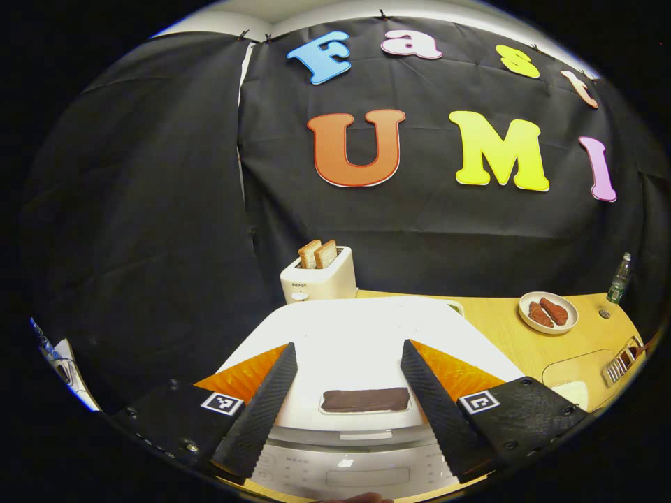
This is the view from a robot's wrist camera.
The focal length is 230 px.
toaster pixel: [319, 281]
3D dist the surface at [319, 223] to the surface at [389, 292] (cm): 33.1
